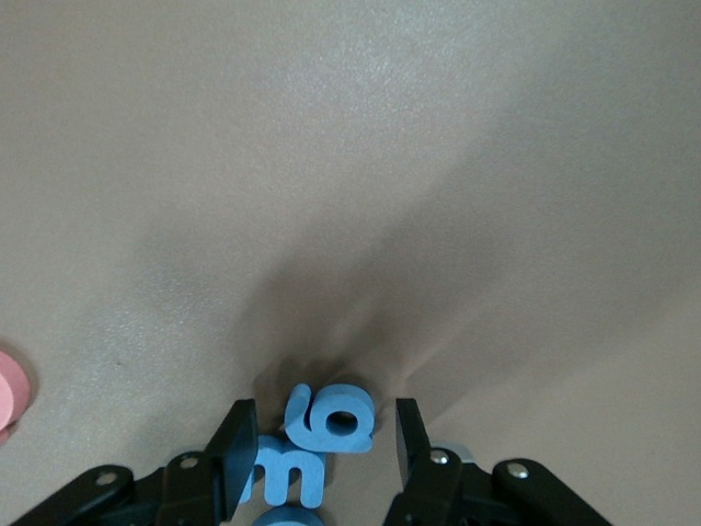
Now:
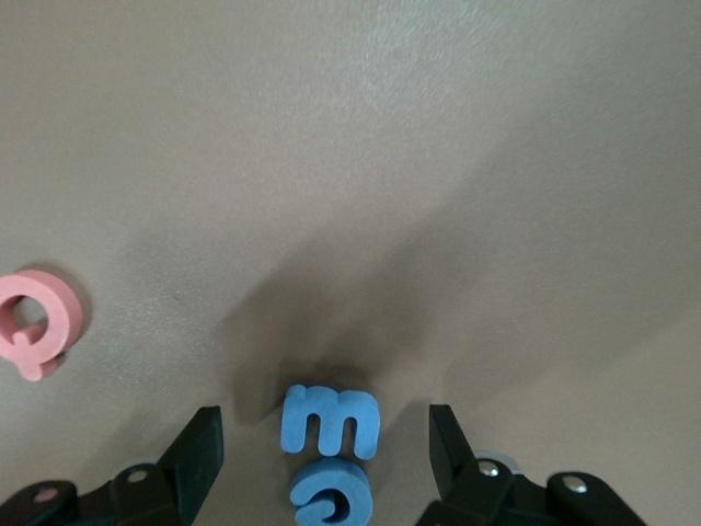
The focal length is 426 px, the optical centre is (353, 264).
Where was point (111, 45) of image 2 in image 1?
[29, 126]
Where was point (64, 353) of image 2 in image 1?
[15, 422]
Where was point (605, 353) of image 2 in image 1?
[550, 391]
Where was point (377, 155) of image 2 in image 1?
[301, 213]
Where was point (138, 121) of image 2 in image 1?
[64, 197]
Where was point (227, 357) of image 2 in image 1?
[174, 417]
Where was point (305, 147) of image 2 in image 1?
[228, 211]
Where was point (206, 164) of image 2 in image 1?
[134, 234]
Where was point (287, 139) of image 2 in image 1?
[210, 205]
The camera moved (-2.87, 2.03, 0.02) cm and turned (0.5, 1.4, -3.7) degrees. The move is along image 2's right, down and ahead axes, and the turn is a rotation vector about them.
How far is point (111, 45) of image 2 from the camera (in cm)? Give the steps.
In image 1: (29, 126)
Lens distortion: small
Without the rotation = (29, 126) rotated by (-0.5, -1.4, 3.7) degrees = (23, 106)
Shift in x = 23 - 111 = -88 px
Pixels from centre = 23 - 353 = -330 px
Depth = (focal length · move right - pixels from centre · move ahead) / shift = (426 · (-2.87) - (-330) · 0.02) / (-88) = (-1222.62 - (-6.6)) / (-88) = -1216.02 / (-88) = 13.8 cm
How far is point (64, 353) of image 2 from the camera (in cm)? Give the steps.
In image 1: (15, 422)
Lens distortion: small
Without the rotation = (15, 422) rotated by (-0.5, -1.4, 3.7) degrees = (-13, 406)
Shift in x = -13 - 64 = -77 px
Pixels from centre = -13 - 353 = -366 px
Depth = (focal length · move right - pixels from centre · move ahead) / shift = (426 · (-2.87) - (-366) · 0.02) / (-77) = (-1222.62 - (-7.32)) / (-77) = -1215.3 / (-77) = 15.8 cm
